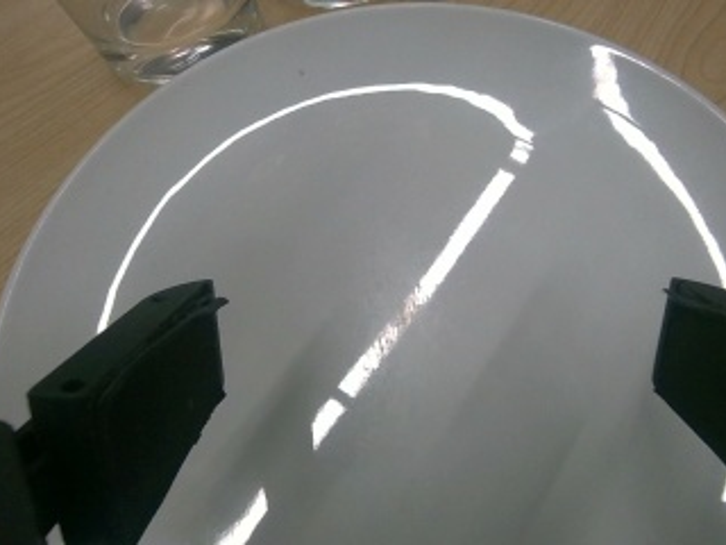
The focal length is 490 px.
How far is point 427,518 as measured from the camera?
0.11 m

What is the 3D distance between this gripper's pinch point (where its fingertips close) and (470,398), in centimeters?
2.9

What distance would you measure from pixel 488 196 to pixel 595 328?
49 mm

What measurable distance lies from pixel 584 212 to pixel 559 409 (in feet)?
0.19

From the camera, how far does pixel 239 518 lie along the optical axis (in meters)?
0.12

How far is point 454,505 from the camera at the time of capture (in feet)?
0.37

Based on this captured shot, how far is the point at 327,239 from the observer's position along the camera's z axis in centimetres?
14.6

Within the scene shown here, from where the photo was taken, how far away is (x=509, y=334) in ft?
0.42

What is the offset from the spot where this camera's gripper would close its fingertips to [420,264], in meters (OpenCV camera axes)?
(0.002, -0.010, 0.028)

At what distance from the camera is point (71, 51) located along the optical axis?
8.08 inches

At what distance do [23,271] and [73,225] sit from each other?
17mm

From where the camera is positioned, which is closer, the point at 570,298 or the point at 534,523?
the point at 534,523

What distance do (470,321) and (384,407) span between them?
0.03 meters

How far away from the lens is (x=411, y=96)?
0.16 metres

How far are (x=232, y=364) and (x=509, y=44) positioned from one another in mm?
129

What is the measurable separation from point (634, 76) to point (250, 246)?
12.4 centimetres

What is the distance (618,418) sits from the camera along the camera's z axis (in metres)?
0.12

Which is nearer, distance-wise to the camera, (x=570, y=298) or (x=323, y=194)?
(x=570, y=298)

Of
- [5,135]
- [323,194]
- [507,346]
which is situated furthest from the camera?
[5,135]

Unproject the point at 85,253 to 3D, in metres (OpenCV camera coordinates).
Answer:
(-0.076, -0.005, 0.138)

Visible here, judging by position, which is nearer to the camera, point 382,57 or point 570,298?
point 570,298

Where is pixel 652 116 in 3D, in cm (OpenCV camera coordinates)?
(8.4, -4.5, 13.9)

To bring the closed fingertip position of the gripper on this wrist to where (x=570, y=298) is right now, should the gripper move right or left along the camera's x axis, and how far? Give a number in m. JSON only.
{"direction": "right", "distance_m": 0.042}

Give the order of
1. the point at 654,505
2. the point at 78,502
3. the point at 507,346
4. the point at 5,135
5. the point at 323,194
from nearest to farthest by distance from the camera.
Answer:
the point at 78,502 → the point at 654,505 → the point at 507,346 → the point at 323,194 → the point at 5,135

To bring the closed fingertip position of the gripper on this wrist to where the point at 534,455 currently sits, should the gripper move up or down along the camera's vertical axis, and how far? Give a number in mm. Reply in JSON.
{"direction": "down", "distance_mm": 36}

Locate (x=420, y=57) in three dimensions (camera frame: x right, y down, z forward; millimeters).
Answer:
(19, -71, 161)

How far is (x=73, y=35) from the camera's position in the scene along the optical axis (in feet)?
0.69
